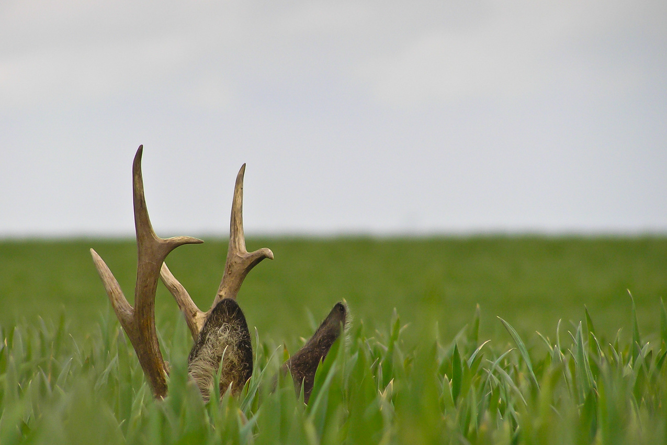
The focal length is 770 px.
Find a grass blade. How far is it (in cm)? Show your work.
Pixel: (520, 349)
Endpoints: (498, 316), (539, 387)
Apparent span = √((539 − 498)² + (387 − 316)²) = 82 px
Real span ≈ 7.2 cm
Distance from the camera = focal length × real span / apparent span = 770 × 7.2 / 82 = 67.6 cm
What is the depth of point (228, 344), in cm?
63.1
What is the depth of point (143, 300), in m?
0.680
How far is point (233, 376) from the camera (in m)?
0.644
